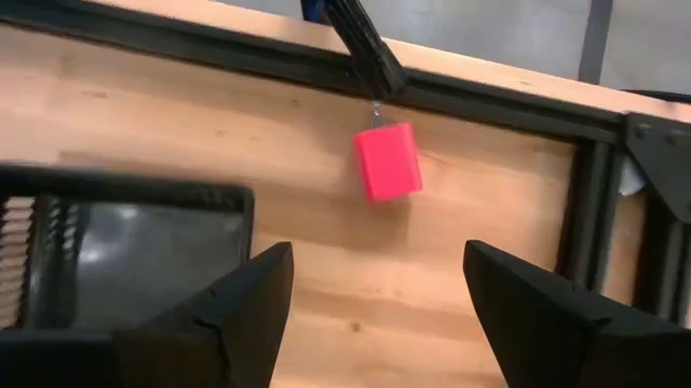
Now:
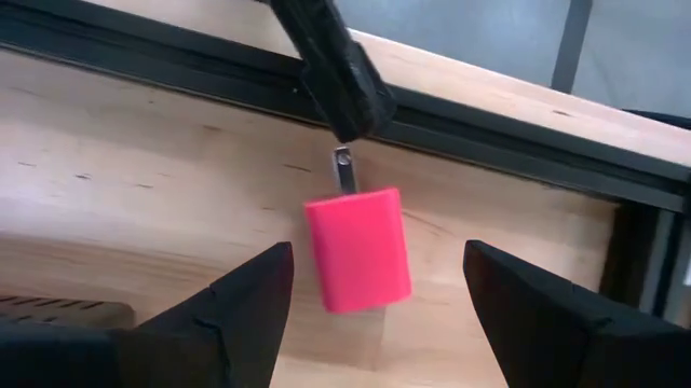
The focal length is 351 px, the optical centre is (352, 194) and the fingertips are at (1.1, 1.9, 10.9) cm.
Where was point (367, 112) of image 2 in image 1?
[390, 80]
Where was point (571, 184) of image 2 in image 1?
[534, 127]
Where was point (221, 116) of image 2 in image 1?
[302, 94]
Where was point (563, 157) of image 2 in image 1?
[527, 109]
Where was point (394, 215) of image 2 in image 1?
[409, 139]
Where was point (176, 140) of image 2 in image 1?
[274, 109]
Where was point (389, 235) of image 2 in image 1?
[406, 151]
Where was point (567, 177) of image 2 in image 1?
[530, 122]
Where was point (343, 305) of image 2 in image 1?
[377, 195]
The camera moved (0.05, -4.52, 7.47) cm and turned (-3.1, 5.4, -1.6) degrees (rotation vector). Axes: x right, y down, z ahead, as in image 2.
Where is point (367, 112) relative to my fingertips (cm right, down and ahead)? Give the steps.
Match in image 1: (390, 80)
Lens distortion: small
Without the rotation = (390, 80) rotated by (3.1, -5.4, 1.6) degrees = (361, 60)
Disparity in y = 60 - 112 = -52 px
Pixels from centre = 60 - 194 = -134 px
Depth = (focal length * move down - pixels from centre * move ahead) / disparity = (351 * (-4.52) - (-134) * 7.47) / (-52) = (-1586.52 - (-1000.98)) / (-52) = -585.54 / (-52) = 11.3 cm
Right of the camera = (x - centre x) * depth / focal length = (367 - 352) * 11.3 / 351 = 0.5 cm
Down from the camera = (y - centre y) * depth / focal length = (112 - 194) * 11.3 / 351 = -2.6 cm
Offset = (right, down, depth) - fingertips = (0.5, -2.6, 11.3) - (1.1, 1.9, 10.9) = (-0.6, -4.5, 0.4) cm
Would closing now pinch that exact spot? no
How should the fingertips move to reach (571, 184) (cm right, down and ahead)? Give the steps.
Match in image 1: (534, 127)
Lens distortion: small
Without the rotation = (534, 127) rotated by (3.1, -5.4, 1.6) degrees = (498, 115)
Disparity in x = 498 - 571 = -73 px
Pixels from centre = 498 - 352 = 146 px
Depth = (focal length * move right - pixels from centre * move ahead) / disparity = (351 * 0.05 - 146 * 7.47) / (-73) = (17.55 - 1090.62) / (-73) = -1073.07 / (-73) = 14.7 cm
Right of the camera = (x - centre x) * depth / focal length = (571 - 352) * 14.7 / 351 = 9.2 cm
Down from the camera = (y - centre y) * depth / focal length = (184 - 194) * 14.7 / 351 = -0.4 cm
Offset = (right, down, depth) - fingertips = (9.2, -0.4, 14.7) - (1.1, 1.9, 10.9) = (8.1, -2.3, 3.8) cm
Would closing now pinch that exact spot? no
